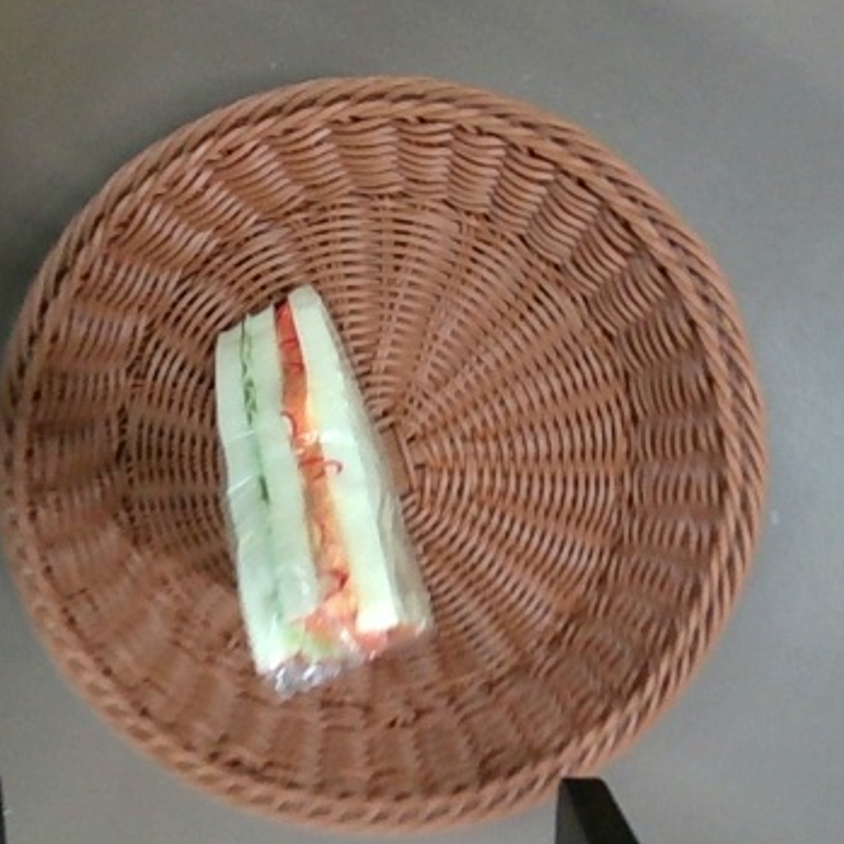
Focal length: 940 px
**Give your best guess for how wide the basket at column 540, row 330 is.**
about 28.7 cm

